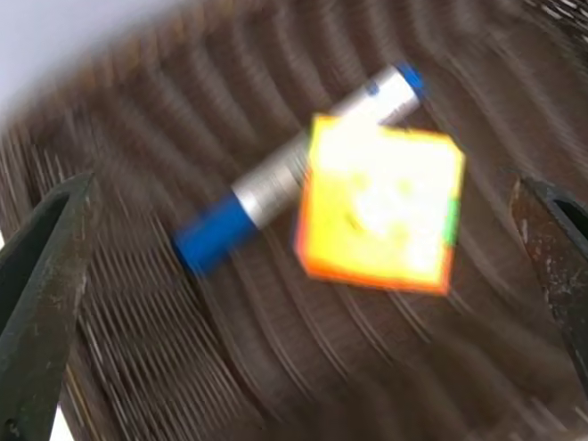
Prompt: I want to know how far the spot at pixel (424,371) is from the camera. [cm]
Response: 25.6cm

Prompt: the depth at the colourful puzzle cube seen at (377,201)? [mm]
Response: 225mm

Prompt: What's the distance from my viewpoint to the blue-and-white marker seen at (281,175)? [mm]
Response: 288mm

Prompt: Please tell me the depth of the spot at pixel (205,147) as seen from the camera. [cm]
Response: 29.3cm

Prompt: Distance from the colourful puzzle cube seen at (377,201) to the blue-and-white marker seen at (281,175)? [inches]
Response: 3.0in

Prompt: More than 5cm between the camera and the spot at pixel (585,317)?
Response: yes

